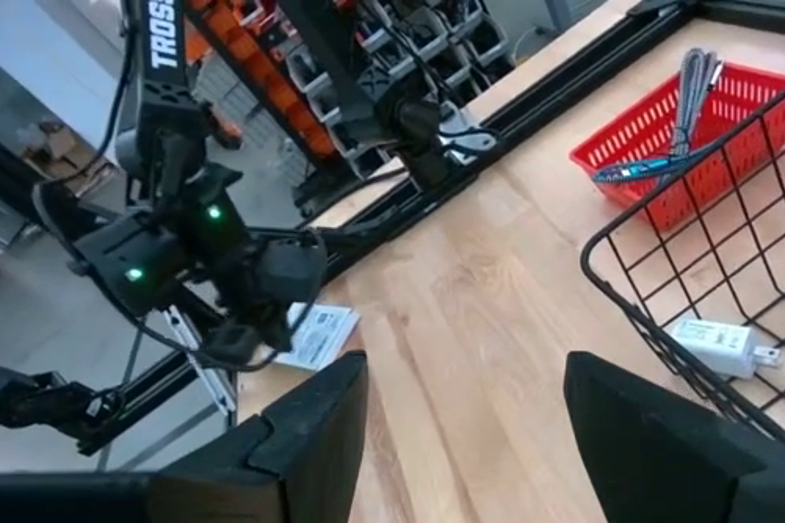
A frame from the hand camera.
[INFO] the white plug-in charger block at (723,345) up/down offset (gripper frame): down by 93 mm
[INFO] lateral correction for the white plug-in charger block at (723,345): right
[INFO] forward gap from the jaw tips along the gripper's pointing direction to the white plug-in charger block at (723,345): 193 mm
